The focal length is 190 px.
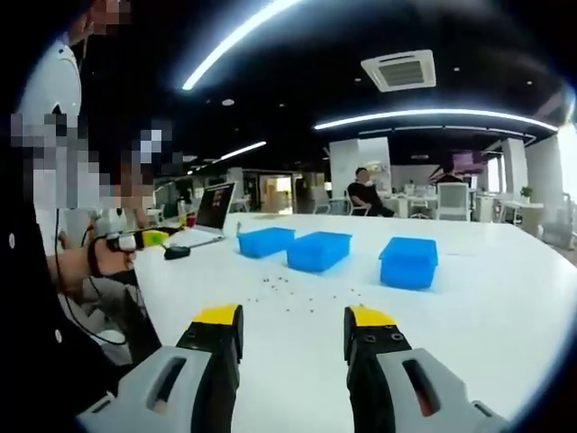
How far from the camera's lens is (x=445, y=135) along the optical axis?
3.426 meters

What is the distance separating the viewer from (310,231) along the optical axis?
84.5cm

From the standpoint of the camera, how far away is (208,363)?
50 millimetres

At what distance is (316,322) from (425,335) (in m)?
0.160

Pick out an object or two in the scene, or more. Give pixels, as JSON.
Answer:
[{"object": "table", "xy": [469, 298]}]

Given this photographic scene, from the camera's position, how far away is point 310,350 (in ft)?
0.621

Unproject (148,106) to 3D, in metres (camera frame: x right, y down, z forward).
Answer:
(-2.399, -1.863, 2.052)

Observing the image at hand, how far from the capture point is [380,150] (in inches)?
143.94

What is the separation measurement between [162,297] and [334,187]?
15.815 feet

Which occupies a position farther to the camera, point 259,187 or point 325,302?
point 259,187

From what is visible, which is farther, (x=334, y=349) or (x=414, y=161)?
(x=414, y=161)

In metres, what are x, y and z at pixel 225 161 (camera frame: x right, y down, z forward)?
(-1.809, -1.545, 4.778)

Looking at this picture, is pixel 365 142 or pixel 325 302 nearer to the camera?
pixel 325 302

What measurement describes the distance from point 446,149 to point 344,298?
17.811ft

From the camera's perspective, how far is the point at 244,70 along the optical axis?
1892 millimetres

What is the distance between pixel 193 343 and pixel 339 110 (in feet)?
12.506

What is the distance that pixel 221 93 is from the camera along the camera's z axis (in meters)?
2.354

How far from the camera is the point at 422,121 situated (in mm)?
3254
